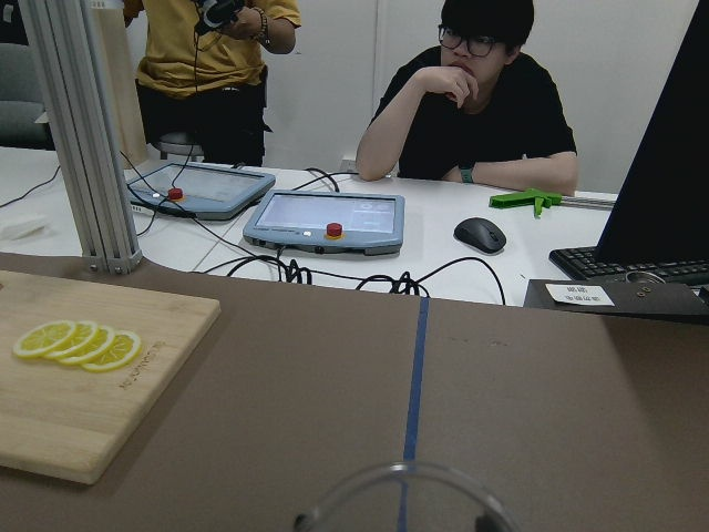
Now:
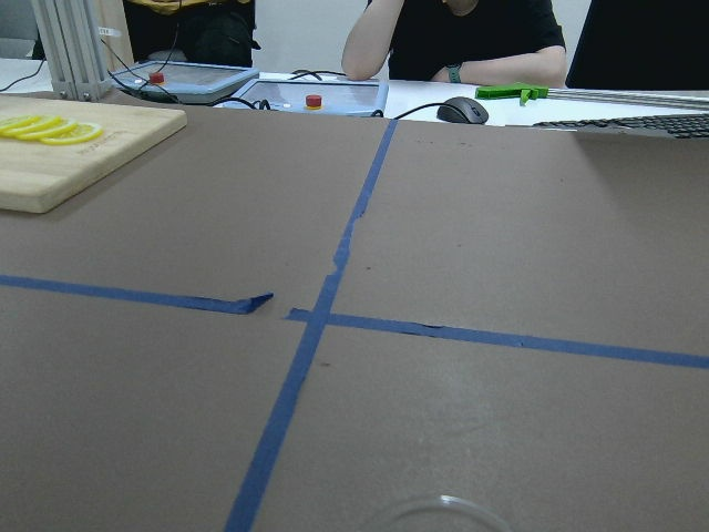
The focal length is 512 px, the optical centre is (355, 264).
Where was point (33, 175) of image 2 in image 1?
[81, 433]
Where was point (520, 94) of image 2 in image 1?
[533, 202]
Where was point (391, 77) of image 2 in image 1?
[403, 172]
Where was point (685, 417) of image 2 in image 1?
out of view
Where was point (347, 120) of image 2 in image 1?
[377, 298]
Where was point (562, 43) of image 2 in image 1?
[573, 148]
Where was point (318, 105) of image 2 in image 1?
[338, 235]
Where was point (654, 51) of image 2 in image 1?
[680, 232]
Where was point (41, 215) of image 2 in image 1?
[92, 487]
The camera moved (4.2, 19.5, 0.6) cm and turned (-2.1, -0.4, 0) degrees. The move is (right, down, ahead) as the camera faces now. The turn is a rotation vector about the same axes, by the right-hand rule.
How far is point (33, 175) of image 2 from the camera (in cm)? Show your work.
Same point in image 1: (81, 433)
Lens distortion: small
Without the rotation = (81, 433) rotated by (2.1, 0.4, 0) degrees = (89, 412)
Shift in y = 412 - 175 = 237 px
Pixels from centre = 412 - 264 = 148 px
Depth = (focal length * move down - pixels from centre * move ahead) / shift = (512 * 19.5 - 148 * 0.6) / 237 = (9984 - 88.8) / 237 = 9895.2 / 237 = 41.8 cm
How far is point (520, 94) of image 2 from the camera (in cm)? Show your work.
Same point in image 1: (533, 202)
Lens distortion: small
Without the rotation = (533, 202) rotated by (2.1, 0.4, 0) degrees = (538, 183)
Shift in y = 183 - 94 = 89 px
Pixels from centre = 183 - 264 = -81 px
Depth = (focal length * move down - pixels from centre * move ahead) / shift = (512 * 19.5 - (-81) * 0.6) / 89 = (9984 - (-48.6)) / 89 = 10032.6 / 89 = 112.7 cm
